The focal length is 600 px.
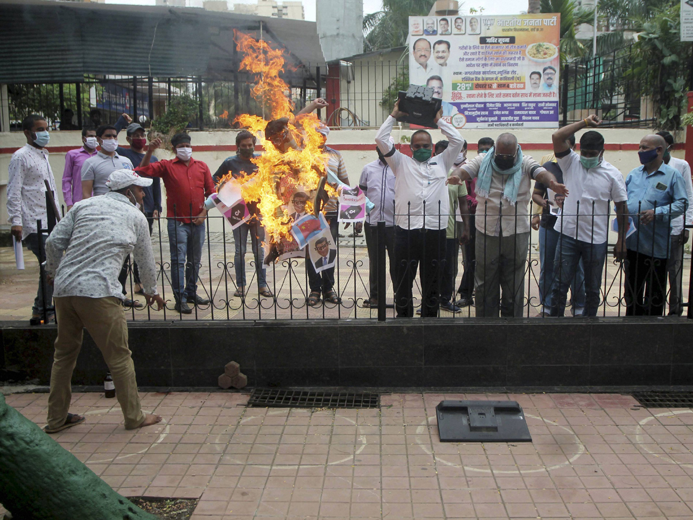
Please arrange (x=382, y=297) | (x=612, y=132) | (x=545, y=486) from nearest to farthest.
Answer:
(x=545, y=486) < (x=382, y=297) < (x=612, y=132)

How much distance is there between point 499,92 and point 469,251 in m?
7.12

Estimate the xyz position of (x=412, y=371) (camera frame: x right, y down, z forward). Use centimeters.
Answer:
(60, 101, 551)

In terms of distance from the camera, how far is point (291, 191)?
5824mm

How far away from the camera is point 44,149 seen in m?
6.96

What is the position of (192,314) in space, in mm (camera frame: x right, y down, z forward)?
(-1750, 614, 6867)

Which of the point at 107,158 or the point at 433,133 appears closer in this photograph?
the point at 107,158

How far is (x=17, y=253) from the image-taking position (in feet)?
23.2

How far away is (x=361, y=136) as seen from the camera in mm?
13500

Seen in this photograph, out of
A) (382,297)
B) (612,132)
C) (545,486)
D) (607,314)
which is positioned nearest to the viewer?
(545,486)

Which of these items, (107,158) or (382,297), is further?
(107,158)

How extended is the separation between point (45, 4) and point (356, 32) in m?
9.89

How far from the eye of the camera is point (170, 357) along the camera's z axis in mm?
5520

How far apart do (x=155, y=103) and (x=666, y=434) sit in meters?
12.7

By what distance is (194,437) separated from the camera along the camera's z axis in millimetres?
4645

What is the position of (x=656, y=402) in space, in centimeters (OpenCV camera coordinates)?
(268, 123, 521)

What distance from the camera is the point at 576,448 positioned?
4.41 m

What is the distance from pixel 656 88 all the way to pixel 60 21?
13008mm

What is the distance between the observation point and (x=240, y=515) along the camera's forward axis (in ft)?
11.9

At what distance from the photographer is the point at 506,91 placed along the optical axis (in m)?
13.2

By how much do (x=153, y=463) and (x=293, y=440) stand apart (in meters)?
1.01

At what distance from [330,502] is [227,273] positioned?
9.04 ft
